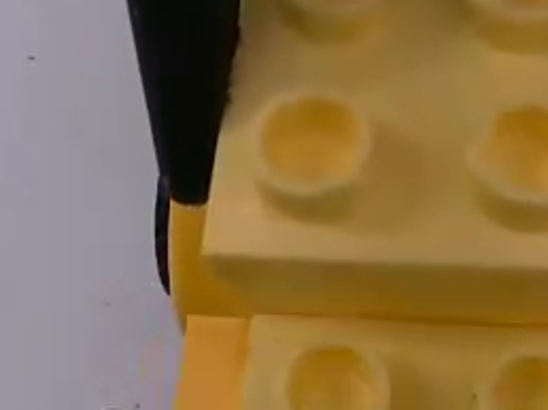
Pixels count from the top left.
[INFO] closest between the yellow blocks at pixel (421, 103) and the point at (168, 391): yellow blocks at pixel (421, 103)
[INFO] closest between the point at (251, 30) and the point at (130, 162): point at (251, 30)
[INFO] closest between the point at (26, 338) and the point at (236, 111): point at (236, 111)
